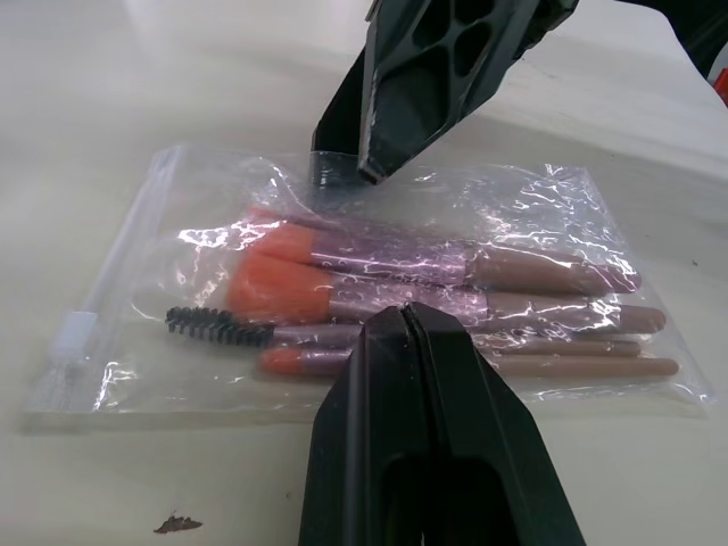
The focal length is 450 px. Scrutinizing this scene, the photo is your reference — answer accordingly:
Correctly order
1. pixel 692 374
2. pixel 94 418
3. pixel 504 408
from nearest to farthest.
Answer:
pixel 504 408 → pixel 94 418 → pixel 692 374

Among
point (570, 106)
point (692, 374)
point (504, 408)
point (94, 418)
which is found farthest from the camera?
point (570, 106)

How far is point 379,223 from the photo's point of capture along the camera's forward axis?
13.0 cm

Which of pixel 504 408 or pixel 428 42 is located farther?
pixel 428 42

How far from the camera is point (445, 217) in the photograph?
0.14 meters

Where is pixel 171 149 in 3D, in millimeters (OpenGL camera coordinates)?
(-68, 43, -158)

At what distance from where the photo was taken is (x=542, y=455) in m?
0.06

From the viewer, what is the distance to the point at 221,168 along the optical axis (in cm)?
14.9

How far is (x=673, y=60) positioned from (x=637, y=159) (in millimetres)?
198

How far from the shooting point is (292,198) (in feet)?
0.44

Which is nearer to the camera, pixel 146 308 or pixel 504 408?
pixel 504 408

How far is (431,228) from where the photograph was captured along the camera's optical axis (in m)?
0.13

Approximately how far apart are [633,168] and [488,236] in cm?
11.0

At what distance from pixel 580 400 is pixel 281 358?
0.07m

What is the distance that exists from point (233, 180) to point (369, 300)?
67 millimetres

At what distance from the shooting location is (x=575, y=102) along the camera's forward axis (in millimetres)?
249

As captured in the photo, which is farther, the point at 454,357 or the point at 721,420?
the point at 721,420

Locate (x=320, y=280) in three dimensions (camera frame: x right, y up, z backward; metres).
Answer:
(-0.010, -0.002, -0.110)

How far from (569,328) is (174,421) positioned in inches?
3.74

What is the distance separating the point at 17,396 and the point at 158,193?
0.07 meters

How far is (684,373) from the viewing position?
0.377ft

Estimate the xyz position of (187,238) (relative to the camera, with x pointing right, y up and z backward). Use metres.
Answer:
(-0.049, 0.009, -0.125)

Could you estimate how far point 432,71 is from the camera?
3.85 inches
